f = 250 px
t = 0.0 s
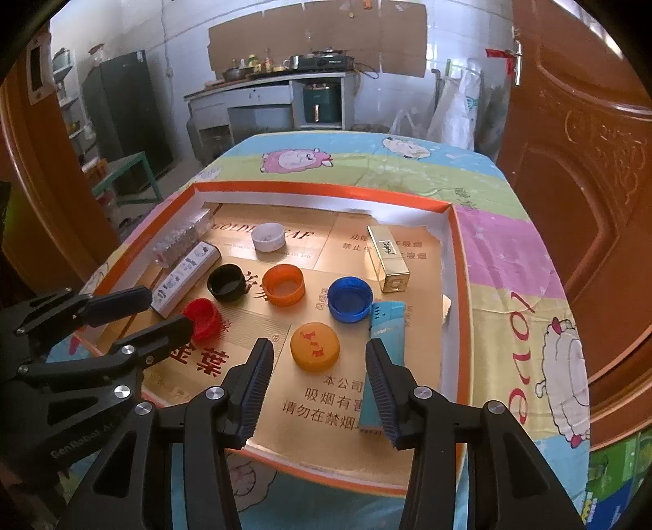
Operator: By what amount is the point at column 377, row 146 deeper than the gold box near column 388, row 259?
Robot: 0.215 m.
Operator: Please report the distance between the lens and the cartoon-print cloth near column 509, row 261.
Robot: 0.200 m.
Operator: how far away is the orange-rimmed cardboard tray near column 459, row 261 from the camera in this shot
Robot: 0.165 m.
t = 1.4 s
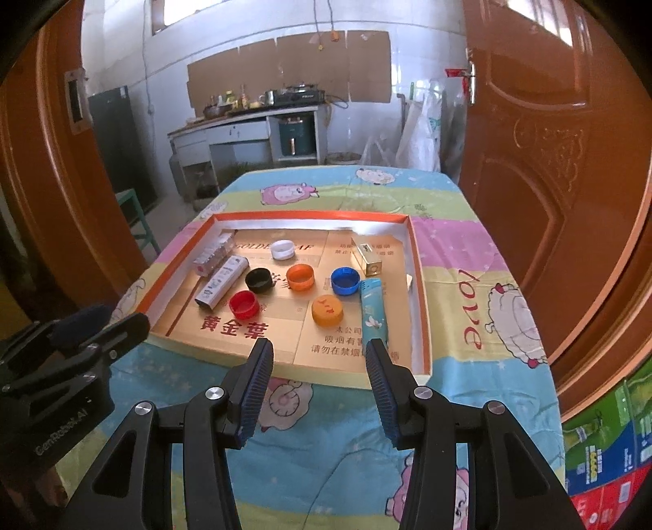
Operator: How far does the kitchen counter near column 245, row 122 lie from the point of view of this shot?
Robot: 1.415 m.
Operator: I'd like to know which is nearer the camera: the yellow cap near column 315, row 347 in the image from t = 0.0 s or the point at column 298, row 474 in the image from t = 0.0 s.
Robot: The point at column 298, row 474 in the image from t = 0.0 s.
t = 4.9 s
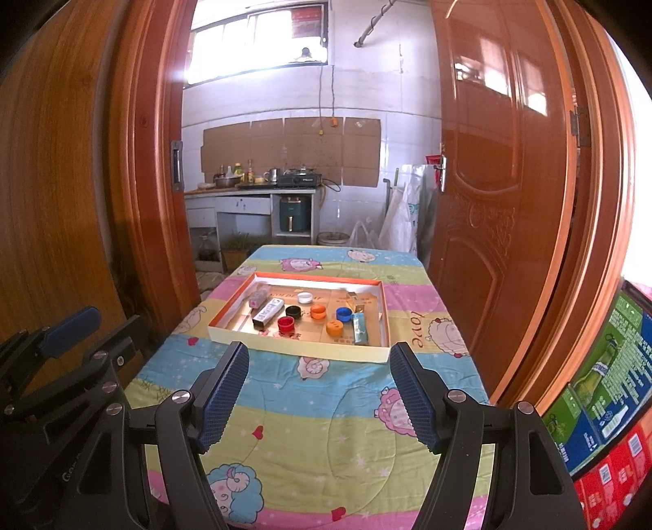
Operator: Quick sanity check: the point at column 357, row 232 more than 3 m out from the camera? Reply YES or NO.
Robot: NO.
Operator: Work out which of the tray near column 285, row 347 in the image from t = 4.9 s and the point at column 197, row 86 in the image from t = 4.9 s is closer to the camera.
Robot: The tray near column 285, row 347 in the image from t = 4.9 s.
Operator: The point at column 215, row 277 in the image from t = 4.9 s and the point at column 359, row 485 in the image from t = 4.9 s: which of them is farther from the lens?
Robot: The point at column 215, row 277 in the image from t = 4.9 s.
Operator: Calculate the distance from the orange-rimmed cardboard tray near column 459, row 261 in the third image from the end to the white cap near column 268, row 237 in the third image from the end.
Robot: 0.158 m.
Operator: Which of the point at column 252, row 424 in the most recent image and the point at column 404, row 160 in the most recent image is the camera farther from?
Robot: The point at column 404, row 160 in the most recent image.
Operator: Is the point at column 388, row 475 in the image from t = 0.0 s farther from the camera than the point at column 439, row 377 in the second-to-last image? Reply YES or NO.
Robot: NO.
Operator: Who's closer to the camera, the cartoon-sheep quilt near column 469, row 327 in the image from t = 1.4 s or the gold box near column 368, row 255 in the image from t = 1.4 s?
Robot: The cartoon-sheep quilt.
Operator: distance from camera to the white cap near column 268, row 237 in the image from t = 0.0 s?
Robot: 0.214 m.
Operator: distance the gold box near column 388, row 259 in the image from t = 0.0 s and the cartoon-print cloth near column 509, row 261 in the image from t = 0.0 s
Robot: 0.143 m.
